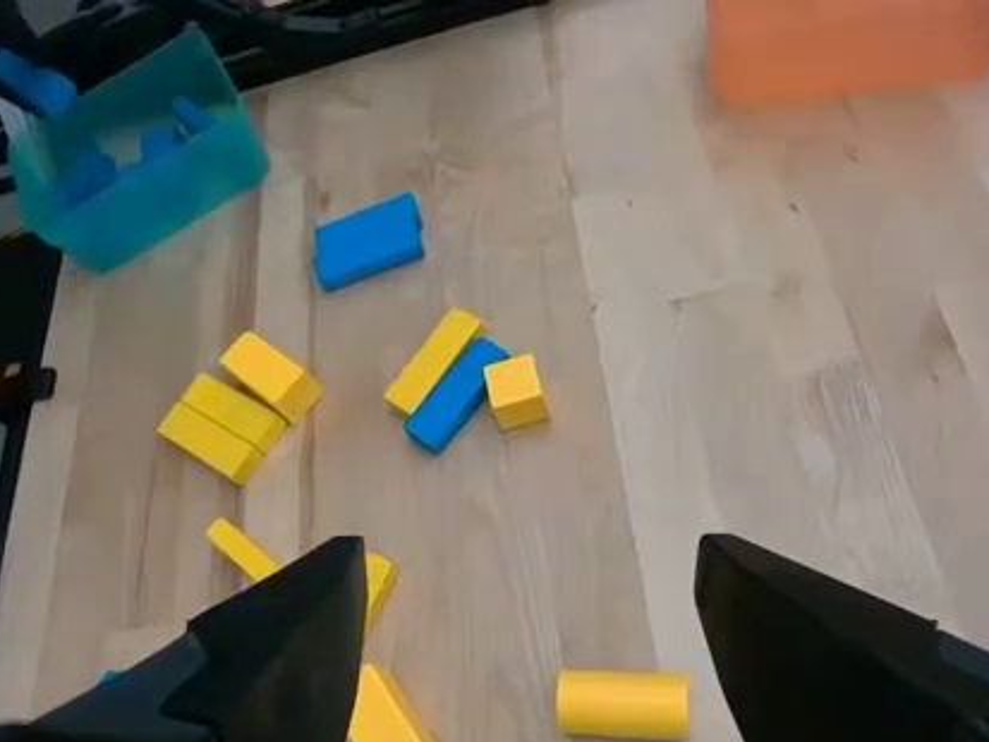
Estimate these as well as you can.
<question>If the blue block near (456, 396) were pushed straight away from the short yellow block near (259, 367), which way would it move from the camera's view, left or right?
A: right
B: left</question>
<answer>A</answer>
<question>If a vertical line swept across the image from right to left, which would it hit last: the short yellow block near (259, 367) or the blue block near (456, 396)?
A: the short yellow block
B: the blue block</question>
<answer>A</answer>
